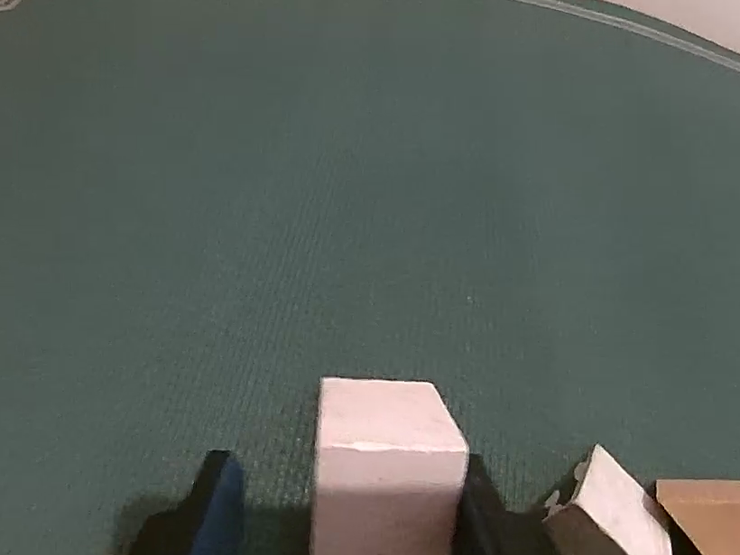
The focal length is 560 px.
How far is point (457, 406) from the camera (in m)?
0.14
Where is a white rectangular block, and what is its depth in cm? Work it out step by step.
Pixel: (392, 457)
Edges: (313, 492), (458, 499)
Size in the image = sqrt((458 - 313)^2 + (499 - 492)^2) = 145 px
True size: about 2.9 cm
Depth = focal length * true size / size in the image = 560 * 2.9 / 145 = 11.2 cm
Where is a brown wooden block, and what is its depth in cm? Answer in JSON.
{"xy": [723, 513], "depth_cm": 10.2}
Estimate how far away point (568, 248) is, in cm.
17.9
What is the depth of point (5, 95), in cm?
21.7
